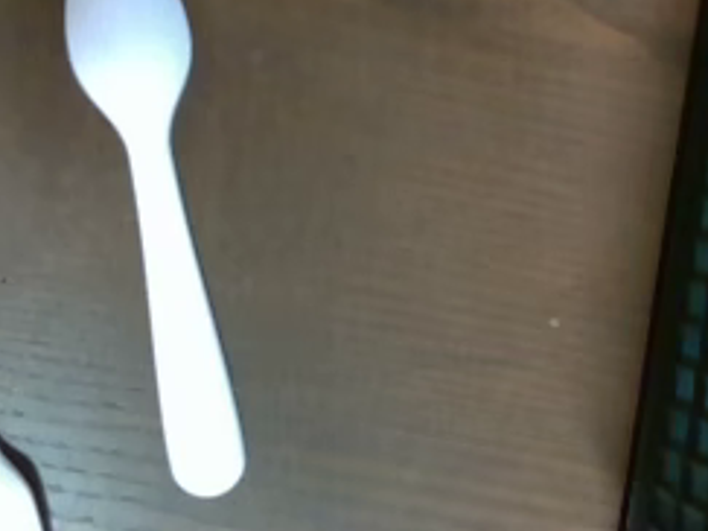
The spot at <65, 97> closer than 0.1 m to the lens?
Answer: No.
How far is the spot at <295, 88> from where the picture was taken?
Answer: I'd say 27.5 cm.
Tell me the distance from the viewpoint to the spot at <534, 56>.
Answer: Around 29.3 cm.
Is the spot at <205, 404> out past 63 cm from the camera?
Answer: No.
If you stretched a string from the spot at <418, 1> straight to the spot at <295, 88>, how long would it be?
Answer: Around 4.4 cm.
